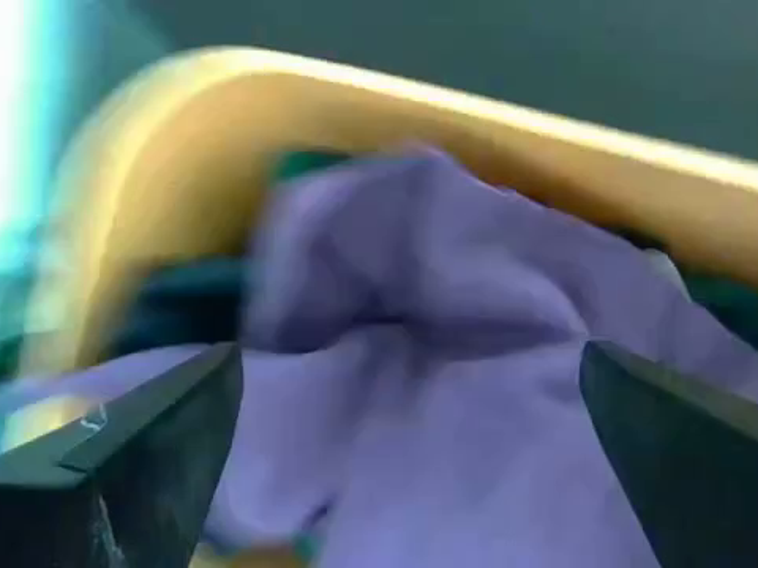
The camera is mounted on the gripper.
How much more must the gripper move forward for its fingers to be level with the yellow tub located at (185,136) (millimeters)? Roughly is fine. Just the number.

44

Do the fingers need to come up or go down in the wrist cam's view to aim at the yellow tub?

up

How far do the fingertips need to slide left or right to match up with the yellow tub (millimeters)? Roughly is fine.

left: 61

